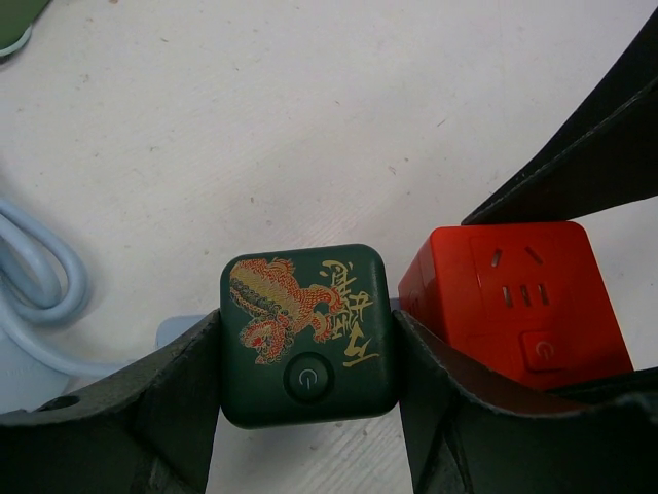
Query: Mirror the photo across its vertical centre line. From the red cube adapter at pixel x=512, y=295, which way is the dark green cube adapter at pixel x=309, y=345 now, left or right?
A) left B) right
Result: B) right
Query: Suppose the dark green cube adapter at pixel x=309, y=345 gets carried past the red cube adapter at pixel x=512, y=295 to its far side. Would it go left or right across the image?
A) right B) left
Result: A) right
